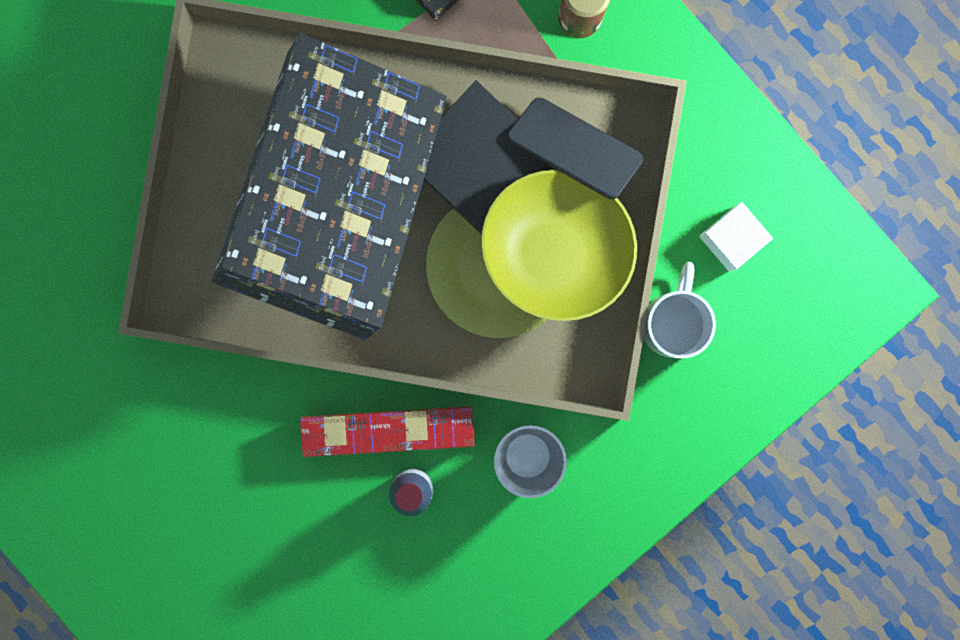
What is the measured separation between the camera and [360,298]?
5.647ft

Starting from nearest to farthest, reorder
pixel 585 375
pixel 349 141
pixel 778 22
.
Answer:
pixel 349 141 → pixel 585 375 → pixel 778 22

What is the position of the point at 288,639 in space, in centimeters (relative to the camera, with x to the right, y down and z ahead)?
(-23.0, 38.4, 190.5)

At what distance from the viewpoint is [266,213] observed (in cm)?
170.5

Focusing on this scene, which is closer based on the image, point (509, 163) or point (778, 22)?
point (509, 163)

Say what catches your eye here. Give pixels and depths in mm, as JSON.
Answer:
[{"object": "phone", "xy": [575, 148], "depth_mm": 1845}, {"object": "bottle", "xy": [411, 492], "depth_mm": 1801}]

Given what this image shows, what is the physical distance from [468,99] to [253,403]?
0.446 meters

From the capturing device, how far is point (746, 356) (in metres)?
1.911

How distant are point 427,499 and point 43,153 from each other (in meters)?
0.626

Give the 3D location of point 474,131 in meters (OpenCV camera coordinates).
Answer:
(-0.006, -0.221, 1.856)

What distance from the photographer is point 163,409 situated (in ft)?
6.265

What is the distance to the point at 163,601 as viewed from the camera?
190.6cm

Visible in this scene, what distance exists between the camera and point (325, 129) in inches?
69.23

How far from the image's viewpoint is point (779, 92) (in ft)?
8.621

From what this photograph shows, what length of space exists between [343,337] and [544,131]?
344 mm

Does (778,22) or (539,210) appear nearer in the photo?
(539,210)

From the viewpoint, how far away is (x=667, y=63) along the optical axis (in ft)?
6.286

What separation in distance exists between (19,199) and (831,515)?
1.416 metres
